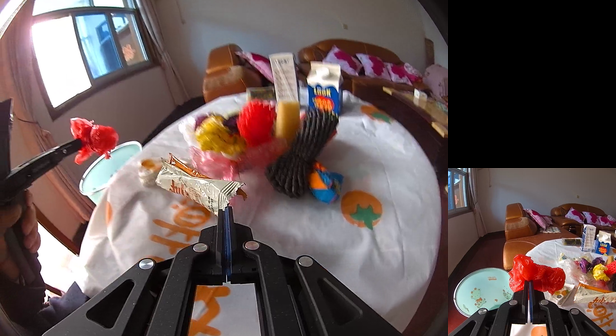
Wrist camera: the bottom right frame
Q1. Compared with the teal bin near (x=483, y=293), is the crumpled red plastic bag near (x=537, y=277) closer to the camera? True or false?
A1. true

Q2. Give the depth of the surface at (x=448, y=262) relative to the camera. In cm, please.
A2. 106.6 centimeters

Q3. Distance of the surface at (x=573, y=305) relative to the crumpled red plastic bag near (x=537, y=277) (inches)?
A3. 6.1 inches

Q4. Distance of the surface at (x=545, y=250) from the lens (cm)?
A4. 43.8 centimeters

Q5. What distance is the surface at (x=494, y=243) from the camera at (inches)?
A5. 86.8 inches

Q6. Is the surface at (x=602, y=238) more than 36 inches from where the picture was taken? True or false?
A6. false

